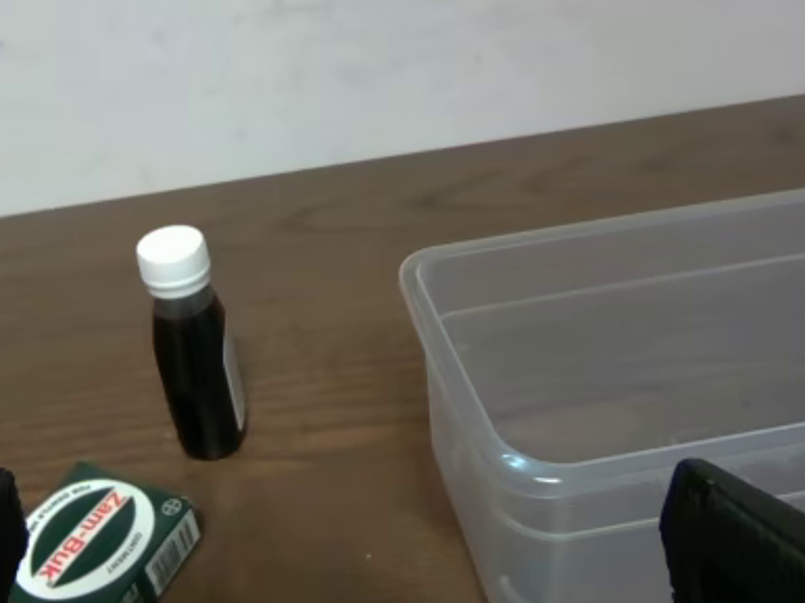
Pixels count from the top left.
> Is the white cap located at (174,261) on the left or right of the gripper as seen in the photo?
left
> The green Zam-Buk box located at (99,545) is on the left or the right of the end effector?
left
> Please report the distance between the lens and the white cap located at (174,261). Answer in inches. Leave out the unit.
11.6
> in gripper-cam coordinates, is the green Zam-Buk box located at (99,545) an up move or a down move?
down
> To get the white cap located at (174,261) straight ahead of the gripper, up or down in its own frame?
down
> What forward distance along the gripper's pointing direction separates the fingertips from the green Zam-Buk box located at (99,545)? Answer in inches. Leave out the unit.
4.9
